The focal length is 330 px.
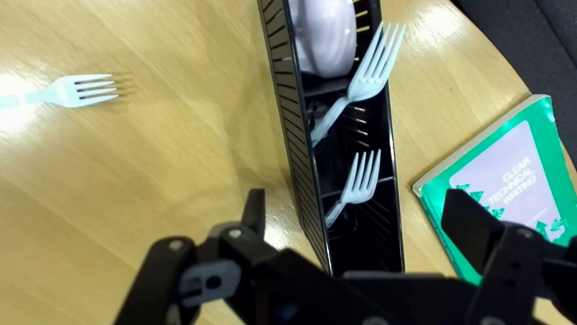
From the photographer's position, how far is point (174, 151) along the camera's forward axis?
29.7cm

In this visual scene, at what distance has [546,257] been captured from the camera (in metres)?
0.108

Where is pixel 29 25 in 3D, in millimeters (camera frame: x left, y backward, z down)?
(194, -245, -102)

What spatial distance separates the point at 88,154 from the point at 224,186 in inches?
4.63

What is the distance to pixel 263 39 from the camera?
290 mm

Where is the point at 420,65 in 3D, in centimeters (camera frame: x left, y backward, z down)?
(-13.4, -34.3, -10.2)

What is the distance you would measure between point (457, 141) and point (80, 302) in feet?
1.387

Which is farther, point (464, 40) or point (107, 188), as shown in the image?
point (464, 40)

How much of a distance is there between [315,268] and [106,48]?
259 mm

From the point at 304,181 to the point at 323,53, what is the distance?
0.097 m

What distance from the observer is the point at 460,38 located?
347 mm

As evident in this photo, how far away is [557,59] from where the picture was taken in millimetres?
697

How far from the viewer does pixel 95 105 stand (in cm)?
27.1

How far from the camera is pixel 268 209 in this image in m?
0.335

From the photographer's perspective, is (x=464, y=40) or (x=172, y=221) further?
(x=464, y=40)

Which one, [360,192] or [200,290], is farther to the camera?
[360,192]

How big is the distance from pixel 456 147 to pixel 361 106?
18.6 centimetres

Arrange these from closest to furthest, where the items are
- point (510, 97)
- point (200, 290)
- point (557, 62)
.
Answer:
point (200, 290) < point (510, 97) < point (557, 62)

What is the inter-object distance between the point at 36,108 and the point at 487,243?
0.315m

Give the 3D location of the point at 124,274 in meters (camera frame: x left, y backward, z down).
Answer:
(0.158, -0.315, 0.105)

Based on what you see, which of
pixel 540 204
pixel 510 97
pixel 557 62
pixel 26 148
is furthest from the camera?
pixel 557 62

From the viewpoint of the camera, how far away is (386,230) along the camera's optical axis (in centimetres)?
26.2

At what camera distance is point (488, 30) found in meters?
0.767
